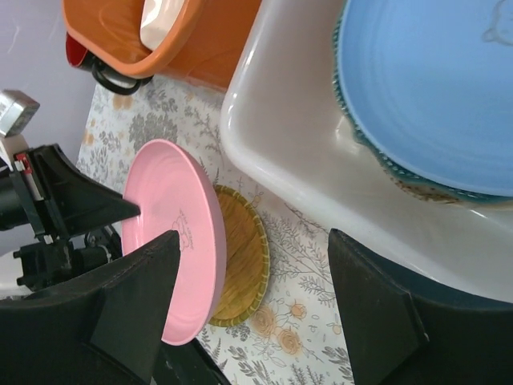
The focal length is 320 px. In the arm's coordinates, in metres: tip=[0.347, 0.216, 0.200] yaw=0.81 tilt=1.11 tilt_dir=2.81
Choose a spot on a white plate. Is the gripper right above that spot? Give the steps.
White plate: at (285, 132)
Where the gripper would land: (382, 229)
Gap right in the picture ≈ -0.058 m
Gap up in the picture ≈ 0.086 m
Picture right, in the arm's axes = (cos(yaw), sin(yaw)) = (cos(0.81), sin(0.81)) = (0.689, 0.724)
Picture up, in the arm's axes = (-sin(yaw), cos(yaw)) = (-0.724, 0.689)
Move = gap right × picture right + gap up × picture up = -0.058 × (0.689, 0.724) + 0.086 × (-0.724, 0.689) = (-0.102, 0.017) m
New position = tip + move = (0.347, 0.216) + (-0.102, 0.017) = (0.245, 0.233) m
Distance to move = √((-0.102)² + 0.017²) = 0.103 m
Lined up (within 0.02 m)? 0.103 ≥ 0.02, so no
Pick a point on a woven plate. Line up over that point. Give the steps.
Woven plate: at (246, 280)
Where the gripper would land: (382, 229)
Gap right in the picture ≈ -0.158 m
Gap up in the picture ≈ -0.063 m
Picture right, in the arm's axes = (cos(yaw), sin(yaw)) = (cos(0.81), sin(0.81)) = (0.689, 0.724)
Picture up, in the arm's axes = (-sin(yaw), cos(yaw)) = (-0.724, 0.689)
Move = gap right × picture right + gap up × picture up = -0.158 × (0.689, 0.724) + (-0.063) × (-0.724, 0.689) = (-0.063, -0.158) m
New position = tip + move = (0.347, 0.216) + (-0.063, -0.158) = (0.284, 0.058) m
Distance to move = √((-0.063)² + (-0.158)²) = 0.170 m
Lined up to begin with (within 0.02 m)? 0.170 ≥ 0.02, so no
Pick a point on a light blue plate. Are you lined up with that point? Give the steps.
Light blue plate: at (425, 64)
Where the gripper would land: (382, 229)
Gap right in the picture ≈ 0.058 m
Gap up in the picture ≈ 0.103 m
Picture right, in the arm's axes = (cos(yaw), sin(yaw)) = (cos(0.81), sin(0.81)) = (0.689, 0.724)
Picture up, in the arm's axes = (-sin(yaw), cos(yaw)) = (-0.724, 0.689)
Move = gap right × picture right + gap up × picture up = 0.058 × (0.689, 0.724) + 0.103 × (-0.724, 0.689) = (-0.035, 0.113) m
New position = tip + move = (0.347, 0.216) + (-0.035, 0.113) = (0.312, 0.329) m
Distance to move = √((-0.035)² + 0.113²) = 0.118 m
Lined up (within 0.02 m)? 0.118 ≥ 0.02, so no
